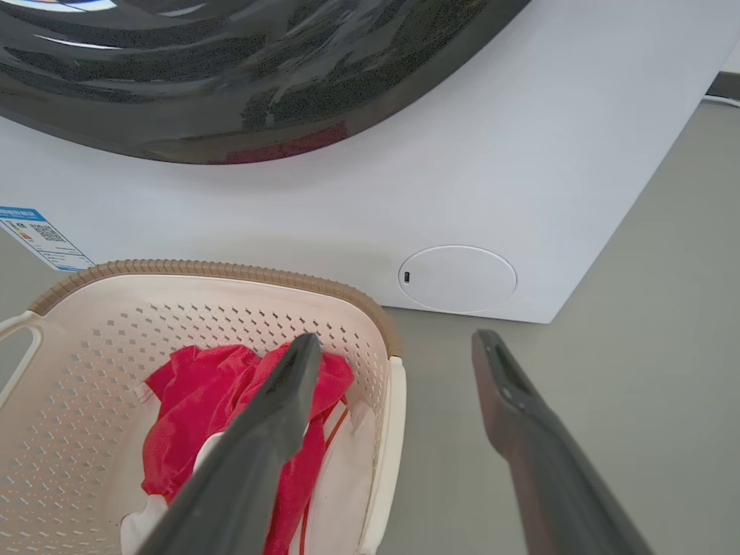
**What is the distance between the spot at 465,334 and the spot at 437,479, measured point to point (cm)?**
16.3

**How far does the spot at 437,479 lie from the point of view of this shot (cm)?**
34.1

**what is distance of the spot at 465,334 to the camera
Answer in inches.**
17.2

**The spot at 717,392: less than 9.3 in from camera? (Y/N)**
N.

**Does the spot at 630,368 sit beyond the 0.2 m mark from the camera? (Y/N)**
Y.

